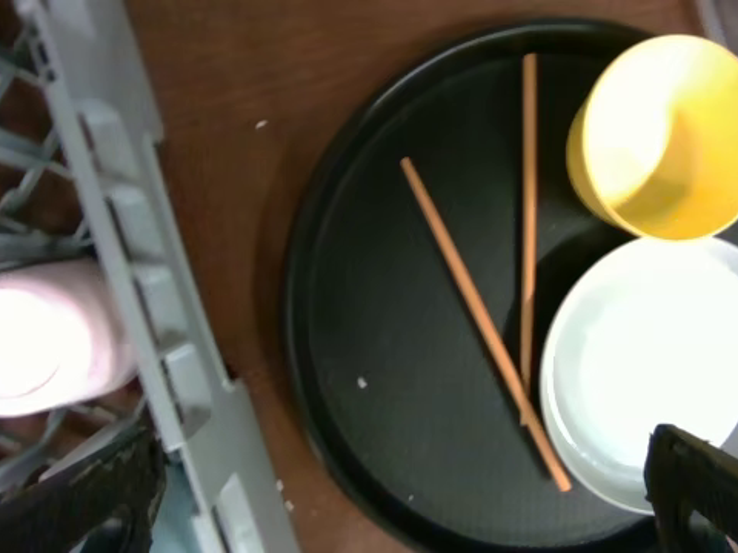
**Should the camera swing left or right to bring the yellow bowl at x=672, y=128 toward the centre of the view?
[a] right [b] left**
[a] right

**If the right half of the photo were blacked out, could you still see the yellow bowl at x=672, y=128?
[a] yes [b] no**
[b] no

